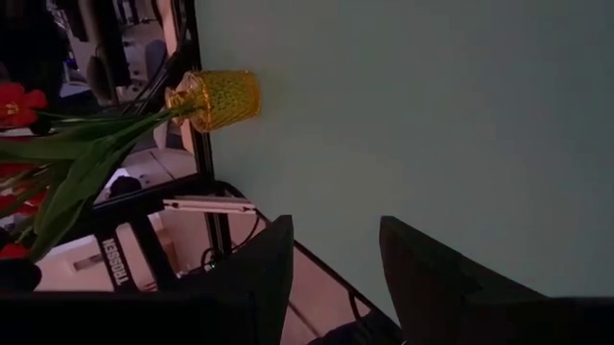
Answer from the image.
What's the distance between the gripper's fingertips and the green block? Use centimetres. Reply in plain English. I can't spot any green block.
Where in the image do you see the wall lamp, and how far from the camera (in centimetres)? I'd need a view that shows the wall lamp, and this one doesn't.
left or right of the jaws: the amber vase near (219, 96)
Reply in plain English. The side of the gripper that the amber vase near (219, 96) is on is the left.
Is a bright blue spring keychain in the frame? no
